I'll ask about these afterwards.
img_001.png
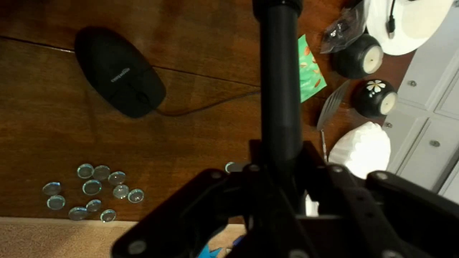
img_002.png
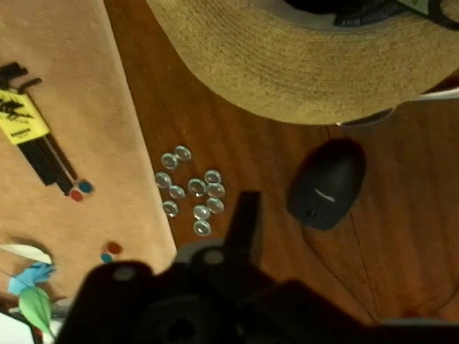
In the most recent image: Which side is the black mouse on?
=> right
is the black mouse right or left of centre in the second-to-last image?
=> left
